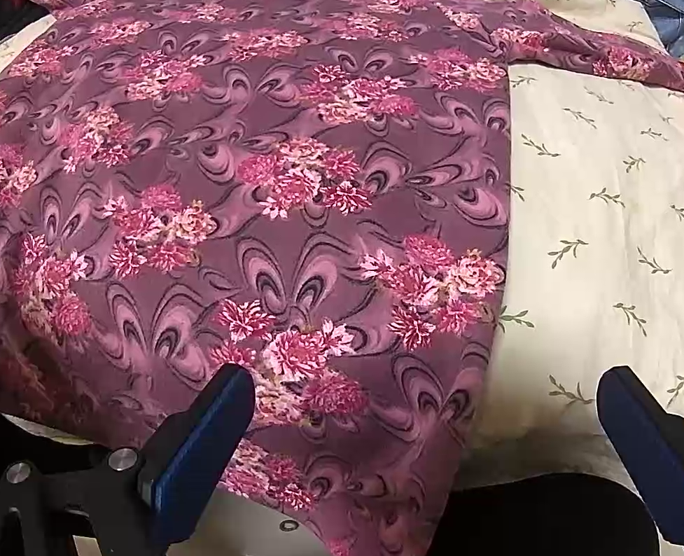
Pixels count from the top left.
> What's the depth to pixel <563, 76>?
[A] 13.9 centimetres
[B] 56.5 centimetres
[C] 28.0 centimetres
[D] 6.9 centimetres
C
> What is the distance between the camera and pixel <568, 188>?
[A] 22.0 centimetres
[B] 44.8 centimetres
A
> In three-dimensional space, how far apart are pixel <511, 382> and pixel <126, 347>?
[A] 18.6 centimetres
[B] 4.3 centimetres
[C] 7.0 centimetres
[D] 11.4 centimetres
A
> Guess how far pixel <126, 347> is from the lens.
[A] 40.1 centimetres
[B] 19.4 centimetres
B
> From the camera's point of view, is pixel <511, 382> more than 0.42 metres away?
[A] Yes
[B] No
B
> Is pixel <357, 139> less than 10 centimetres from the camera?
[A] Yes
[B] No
B
